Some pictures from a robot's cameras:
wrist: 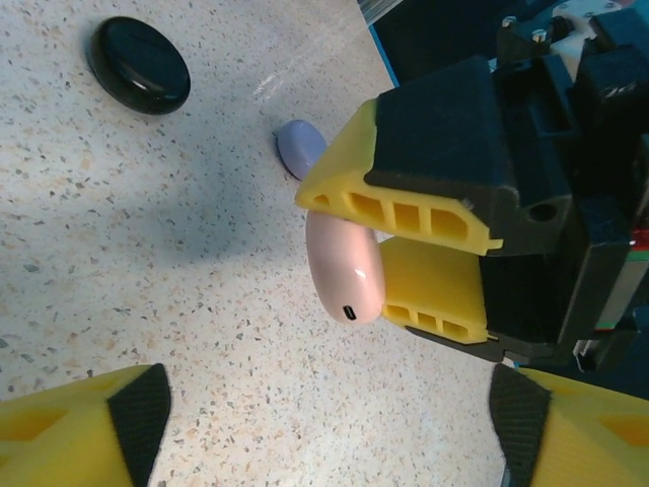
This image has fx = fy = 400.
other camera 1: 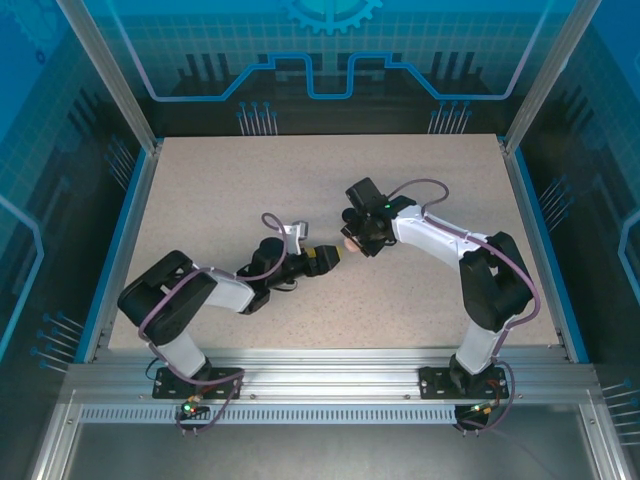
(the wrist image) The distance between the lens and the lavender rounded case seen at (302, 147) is 0.28 meters.
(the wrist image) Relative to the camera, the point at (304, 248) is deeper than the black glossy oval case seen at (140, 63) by 0.08 meters.
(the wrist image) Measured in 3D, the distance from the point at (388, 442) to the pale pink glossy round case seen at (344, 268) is 0.19 meters.
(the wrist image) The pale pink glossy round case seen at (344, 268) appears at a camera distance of 0.12 meters.
